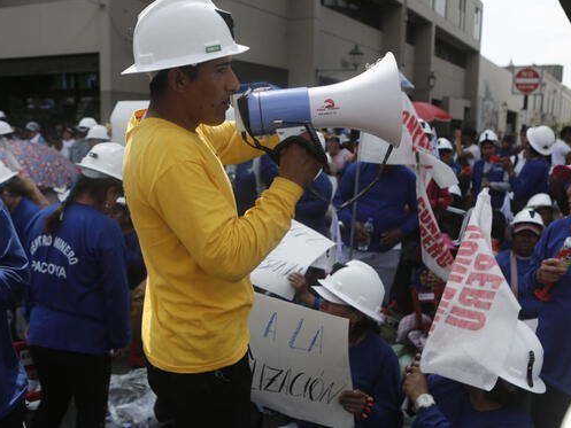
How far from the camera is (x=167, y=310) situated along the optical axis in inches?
71.7

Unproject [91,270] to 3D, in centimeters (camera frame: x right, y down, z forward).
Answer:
(-101, 29, 294)

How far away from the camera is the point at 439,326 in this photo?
2159 millimetres

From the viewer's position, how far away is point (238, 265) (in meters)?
1.59

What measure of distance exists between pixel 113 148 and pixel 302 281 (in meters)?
1.45

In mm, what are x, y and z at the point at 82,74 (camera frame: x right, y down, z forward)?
(-5670, -3908, 15654)

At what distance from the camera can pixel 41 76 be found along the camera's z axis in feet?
57.0

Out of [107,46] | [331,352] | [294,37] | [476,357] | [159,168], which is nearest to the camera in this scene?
[159,168]

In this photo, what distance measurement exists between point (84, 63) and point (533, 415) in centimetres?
1420

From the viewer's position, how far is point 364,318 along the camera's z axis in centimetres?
296

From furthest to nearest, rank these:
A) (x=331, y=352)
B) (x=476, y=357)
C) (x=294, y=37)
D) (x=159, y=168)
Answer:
1. (x=294, y=37)
2. (x=331, y=352)
3. (x=476, y=357)
4. (x=159, y=168)

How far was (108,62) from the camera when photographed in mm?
13791

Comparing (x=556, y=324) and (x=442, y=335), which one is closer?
(x=442, y=335)

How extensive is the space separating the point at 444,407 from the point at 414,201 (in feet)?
9.24

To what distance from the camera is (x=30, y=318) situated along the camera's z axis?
10.1 ft

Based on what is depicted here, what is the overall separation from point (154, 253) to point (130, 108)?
11.3ft

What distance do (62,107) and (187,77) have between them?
54.5 ft

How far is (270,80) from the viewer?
19.2 metres

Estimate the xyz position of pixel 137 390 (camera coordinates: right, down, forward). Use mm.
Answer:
(-1004, 1198, 3803)

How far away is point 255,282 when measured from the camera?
3511 mm

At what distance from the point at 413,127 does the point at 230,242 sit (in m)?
2.29

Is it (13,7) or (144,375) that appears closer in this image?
(144,375)

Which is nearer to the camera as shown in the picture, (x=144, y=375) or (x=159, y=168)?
(x=159, y=168)
